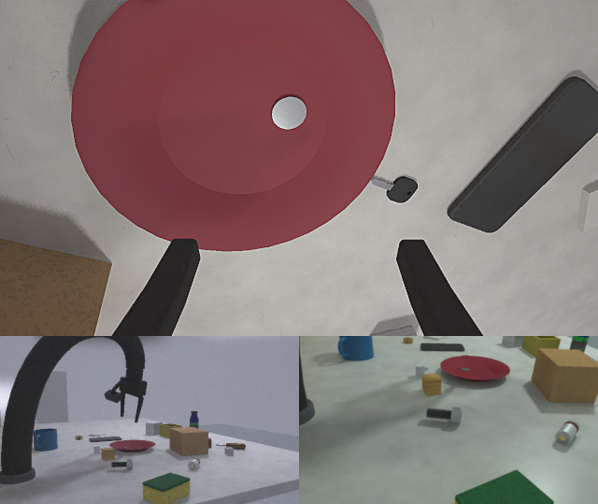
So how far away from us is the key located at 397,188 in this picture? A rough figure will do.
28 centimetres
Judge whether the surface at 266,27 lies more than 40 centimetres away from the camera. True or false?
False
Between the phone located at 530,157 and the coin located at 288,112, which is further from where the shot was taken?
The phone
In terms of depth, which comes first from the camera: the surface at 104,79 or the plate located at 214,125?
The surface at 104,79
